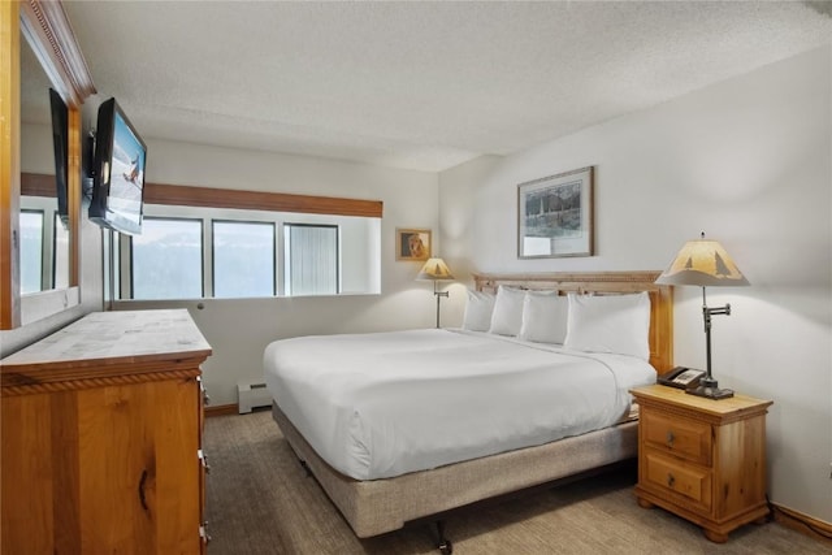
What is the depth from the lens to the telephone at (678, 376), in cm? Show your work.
Edges: (657, 382), (705, 373)
Physical span parallel to the image plane: about 29.0 cm
Span in the image = sqrt((705 - 657)^2 + (382 - 373)^2) = 49 px
Focal length: about 460 px
Distance from the camera = focal length * physical span / span in the image = 460 * 29.0 / 49 = 272.2 cm
